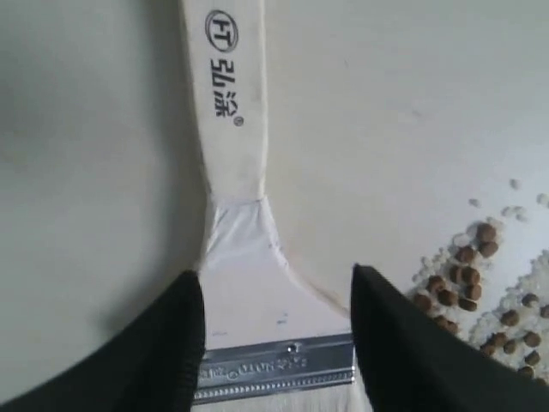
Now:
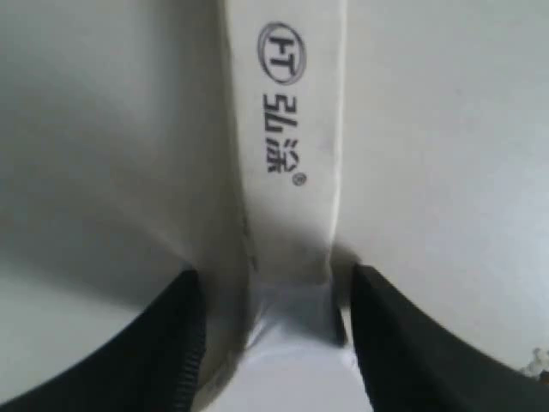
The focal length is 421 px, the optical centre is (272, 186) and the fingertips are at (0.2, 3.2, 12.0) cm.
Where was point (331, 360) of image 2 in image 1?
[268, 262]
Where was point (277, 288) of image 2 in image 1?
[226, 205]
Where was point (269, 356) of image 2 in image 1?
[224, 259]
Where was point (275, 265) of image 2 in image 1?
[224, 187]
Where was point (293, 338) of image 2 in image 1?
[240, 245]
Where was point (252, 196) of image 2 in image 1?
[205, 134]
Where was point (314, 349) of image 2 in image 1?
[256, 253]
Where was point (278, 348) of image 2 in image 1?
[230, 252]
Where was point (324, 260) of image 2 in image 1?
[259, 183]
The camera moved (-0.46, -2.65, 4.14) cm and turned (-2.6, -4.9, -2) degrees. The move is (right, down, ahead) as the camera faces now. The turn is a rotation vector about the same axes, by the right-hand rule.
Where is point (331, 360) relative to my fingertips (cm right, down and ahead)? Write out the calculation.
In image 1: (268, 262)
Lens distortion: small
With the camera's turn undone = (268, 262) rotated by (2.6, 4.9, 2) degrees = (302, 243)
Shift in y = 243 − 360 = -117 px
Pixels from centre = 243 − 186 = 57 px
Depth = (focal length × move down − pixels from centre × move ahead) / shift = (421 × (-2.65) − 57 × 4.14) / (-117) = (-1115.65 − 235.98) / (-117) = -1351.63 / (-117) = 11.6 cm
Right of the camera = (x − centre x) × depth / focal length = (331 − 272) × 11.6 / 421 = 1.6 cm
Down from the camera = (y − centre y) × depth / focal length = (360 − 186) × 11.6 / 421 = 4.8 cm
From the fingertips = (right, down, depth) − fingertips = (1.6, 4.8, 11.6) − (0.2, 3.2, 12.0) = (1.4, 1.6, -0.4) cm
Between the fingers? maybe
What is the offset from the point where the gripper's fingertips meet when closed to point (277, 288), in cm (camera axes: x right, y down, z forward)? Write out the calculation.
In image 1: (226, 205)
Lens distortion: small
With the camera's turn undone = (226, 205) rotated by (2.6, 4.9, 2) degrees = (262, 185)
Shift in y = 185 − 288 = -103 px
Pixels from centre = 185 − 186 = -1 px
Depth = (focal length × move down − pixels from centre × move ahead) / shift = (421 × (-2.65) − (-1) × 4.14) / (-103) = (-1115.65 − (-4.14)) / (-103) = -1111.51 / (-103) = 10.8 cm
Right of the camera = (x − centre x) × depth / focal length = (277 − 272) × 10.8 / 421 = 0.1 cm
Down from the camera = (y − centre y) × depth / focal length = (288 − 186) × 10.8 / 421 = 2.6 cm
From the fingertips = (right, down, depth) − fingertips = (0.1, 2.6, 10.8) − (0.2, 3.2, 12.0) = (-0.1, -0.6, -1.2) cm
Between the fingers? yes
